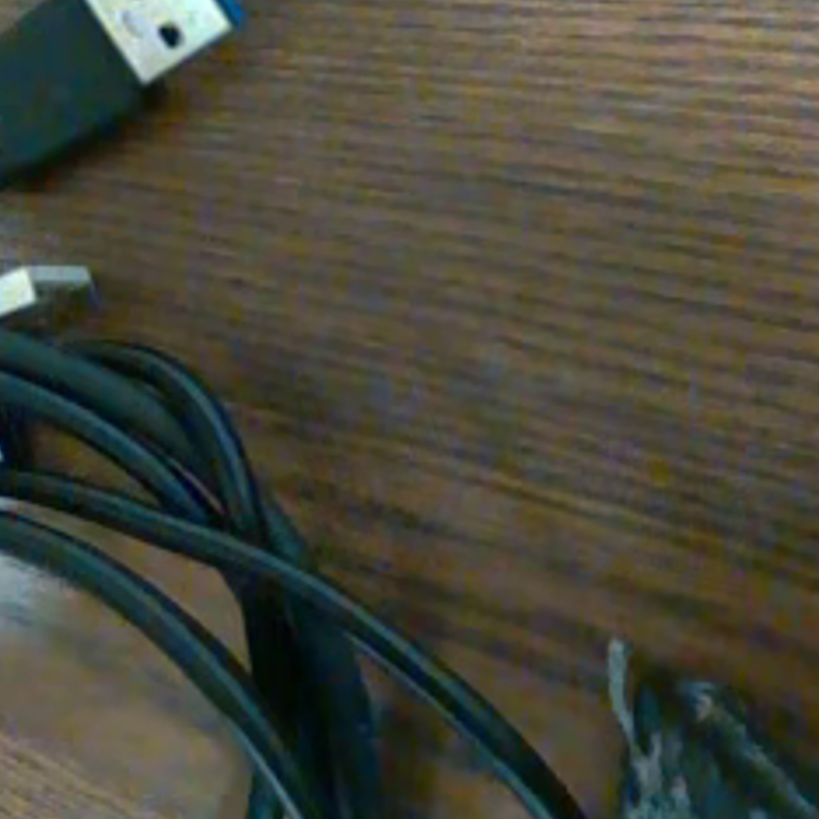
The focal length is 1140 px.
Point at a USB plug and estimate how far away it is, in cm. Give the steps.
Position in the image: (43, 89)
Endpoints: (9, 29), (87, 141)
Size in pixels = sqrt((87 - 9)**2 + (141 - 29)**2) = 136 px
True size ~ 1.5 cm
Distance = focal length * true size / size in pixels = 1140 * 1.5 / 136 = 12.6 cm
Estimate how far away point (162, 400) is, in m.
0.11
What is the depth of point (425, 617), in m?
0.11
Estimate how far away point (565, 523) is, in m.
0.10
